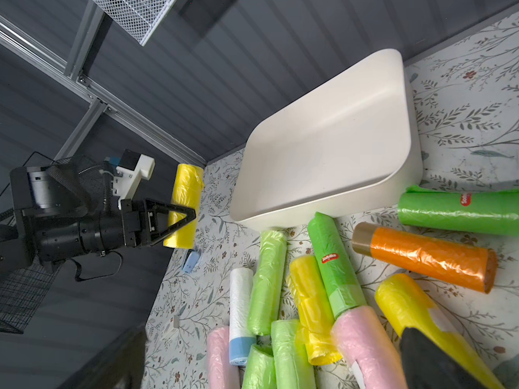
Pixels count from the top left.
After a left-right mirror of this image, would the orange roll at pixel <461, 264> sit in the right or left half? left
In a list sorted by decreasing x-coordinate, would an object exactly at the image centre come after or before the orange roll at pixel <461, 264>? after
